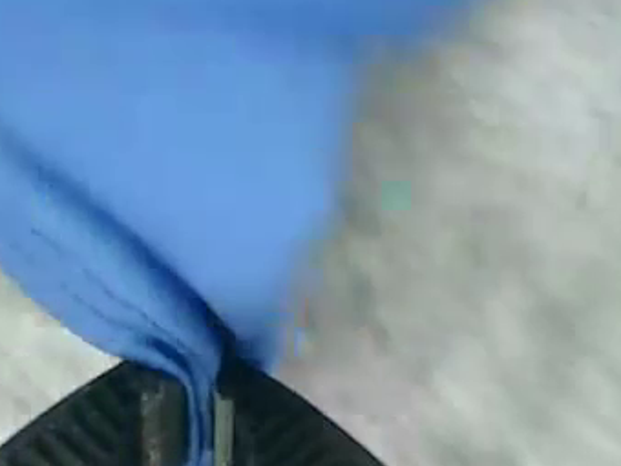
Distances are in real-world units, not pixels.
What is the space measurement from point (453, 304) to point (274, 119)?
1.74 inches

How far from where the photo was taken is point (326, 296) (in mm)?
129

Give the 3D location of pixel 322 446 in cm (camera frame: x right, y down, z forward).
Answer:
(0.2, 2.8, 10.9)

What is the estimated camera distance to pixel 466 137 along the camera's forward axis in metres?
0.115

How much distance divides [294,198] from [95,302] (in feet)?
0.113

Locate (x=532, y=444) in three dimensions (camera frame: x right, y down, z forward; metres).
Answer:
(0.039, 0.037, 0.148)

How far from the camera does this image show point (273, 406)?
119 millimetres

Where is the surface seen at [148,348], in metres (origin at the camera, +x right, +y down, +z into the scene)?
(-0.025, 0.018, 0.126)

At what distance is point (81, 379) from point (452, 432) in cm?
6.6

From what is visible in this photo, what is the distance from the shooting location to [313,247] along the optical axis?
12.2 centimetres

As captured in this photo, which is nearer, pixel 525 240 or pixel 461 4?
pixel 461 4

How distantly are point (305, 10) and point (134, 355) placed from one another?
0.059 meters

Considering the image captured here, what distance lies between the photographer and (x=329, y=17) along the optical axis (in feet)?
0.333

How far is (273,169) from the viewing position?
0.112m

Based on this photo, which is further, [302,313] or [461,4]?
[302,313]

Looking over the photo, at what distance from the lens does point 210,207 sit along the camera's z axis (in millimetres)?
116

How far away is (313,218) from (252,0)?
3.3 cm

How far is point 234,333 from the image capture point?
0.128 m

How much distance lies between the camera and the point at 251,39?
0.338ft

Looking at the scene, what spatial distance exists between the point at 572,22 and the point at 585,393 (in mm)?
65
